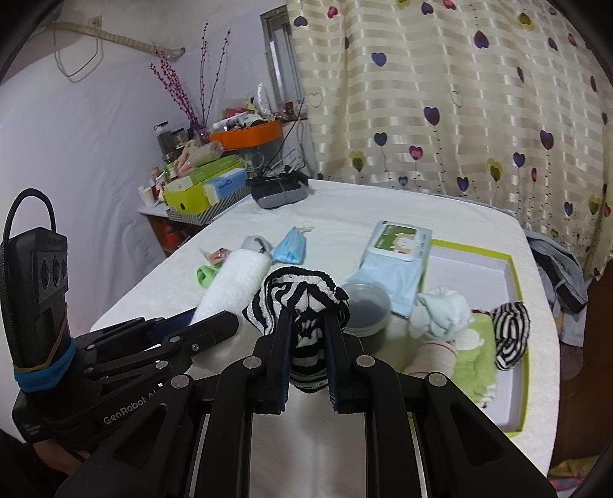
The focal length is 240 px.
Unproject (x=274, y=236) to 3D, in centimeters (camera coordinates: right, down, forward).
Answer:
(-6.4, -4.2, 49.1)

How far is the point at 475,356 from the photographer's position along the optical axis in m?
0.179

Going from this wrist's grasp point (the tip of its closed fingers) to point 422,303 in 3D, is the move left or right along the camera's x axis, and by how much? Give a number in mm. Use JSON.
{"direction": "right", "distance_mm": 118}

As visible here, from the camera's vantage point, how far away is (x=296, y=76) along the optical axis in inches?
31.57

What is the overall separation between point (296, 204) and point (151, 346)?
20.20 inches

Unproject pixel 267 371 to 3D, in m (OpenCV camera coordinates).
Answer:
(-0.013, 0.040, 0.075)

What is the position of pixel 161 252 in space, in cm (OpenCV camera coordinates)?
(-82.9, -2.5, 118.1)

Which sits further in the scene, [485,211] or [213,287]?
[485,211]

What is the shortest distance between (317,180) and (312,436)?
671 mm

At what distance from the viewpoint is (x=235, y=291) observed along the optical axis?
16.5 cm

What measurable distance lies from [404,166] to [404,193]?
19.1 centimetres

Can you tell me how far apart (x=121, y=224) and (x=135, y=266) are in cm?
24.9

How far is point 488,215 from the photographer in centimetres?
42.8

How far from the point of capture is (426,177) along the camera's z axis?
2.265 feet

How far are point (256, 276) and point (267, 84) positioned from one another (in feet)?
3.177

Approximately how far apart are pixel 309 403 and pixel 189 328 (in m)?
0.158

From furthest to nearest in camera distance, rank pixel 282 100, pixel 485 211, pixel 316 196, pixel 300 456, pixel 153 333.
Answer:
pixel 282 100
pixel 316 196
pixel 485 211
pixel 300 456
pixel 153 333

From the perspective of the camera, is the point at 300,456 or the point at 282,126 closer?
the point at 300,456

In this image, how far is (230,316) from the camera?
152 mm

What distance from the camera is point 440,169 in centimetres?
65.6

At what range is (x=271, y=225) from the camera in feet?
1.741

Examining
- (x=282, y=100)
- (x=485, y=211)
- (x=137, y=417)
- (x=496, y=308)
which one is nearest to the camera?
(x=137, y=417)

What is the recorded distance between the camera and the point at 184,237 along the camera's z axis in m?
1.161

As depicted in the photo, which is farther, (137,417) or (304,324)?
(304,324)

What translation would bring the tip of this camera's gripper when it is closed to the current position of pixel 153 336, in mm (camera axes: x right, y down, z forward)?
(-110, 20, 8)

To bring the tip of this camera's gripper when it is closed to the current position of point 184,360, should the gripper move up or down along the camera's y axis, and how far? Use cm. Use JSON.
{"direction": "down", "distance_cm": 2.0}

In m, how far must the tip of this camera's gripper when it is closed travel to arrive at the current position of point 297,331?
0.021
